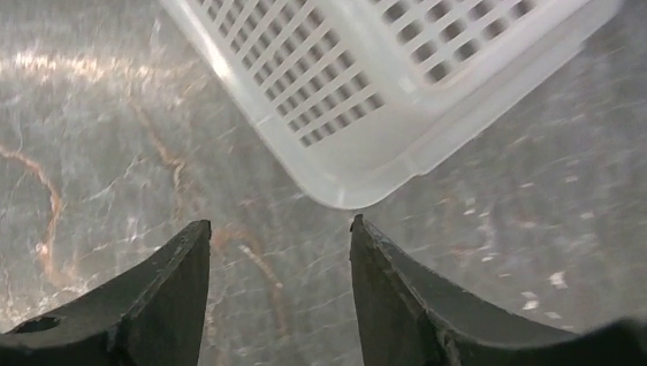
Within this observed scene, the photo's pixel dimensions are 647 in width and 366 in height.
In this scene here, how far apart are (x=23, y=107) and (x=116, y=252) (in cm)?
9.0

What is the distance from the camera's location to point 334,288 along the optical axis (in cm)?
28.9

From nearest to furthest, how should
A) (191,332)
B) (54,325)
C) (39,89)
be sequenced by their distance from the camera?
(54,325) → (191,332) → (39,89)

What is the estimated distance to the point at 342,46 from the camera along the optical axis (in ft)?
0.656

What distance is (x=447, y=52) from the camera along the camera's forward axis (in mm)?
196

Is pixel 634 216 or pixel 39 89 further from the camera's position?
pixel 634 216

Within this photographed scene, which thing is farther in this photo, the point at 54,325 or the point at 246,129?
the point at 246,129

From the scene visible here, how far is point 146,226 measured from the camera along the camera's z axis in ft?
0.862

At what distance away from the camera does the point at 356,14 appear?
189mm

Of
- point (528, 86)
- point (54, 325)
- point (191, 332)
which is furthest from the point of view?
point (528, 86)

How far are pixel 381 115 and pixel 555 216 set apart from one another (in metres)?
0.179

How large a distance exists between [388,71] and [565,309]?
22.5cm

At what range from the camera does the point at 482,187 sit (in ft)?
1.033

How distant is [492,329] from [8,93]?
0.865 feet

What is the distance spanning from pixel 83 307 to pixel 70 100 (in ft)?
0.677

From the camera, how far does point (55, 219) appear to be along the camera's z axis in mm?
251

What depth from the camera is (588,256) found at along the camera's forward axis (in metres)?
0.334

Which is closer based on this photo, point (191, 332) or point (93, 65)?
point (191, 332)

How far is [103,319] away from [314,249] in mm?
215

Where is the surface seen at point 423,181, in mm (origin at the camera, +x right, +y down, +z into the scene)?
(59, -1, 305)

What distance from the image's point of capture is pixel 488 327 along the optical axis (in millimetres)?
73

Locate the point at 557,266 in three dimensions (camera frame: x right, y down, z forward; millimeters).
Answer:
(148, 53, 328)

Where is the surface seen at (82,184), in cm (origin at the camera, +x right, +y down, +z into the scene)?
(-12.8, 0.1, 25.4)
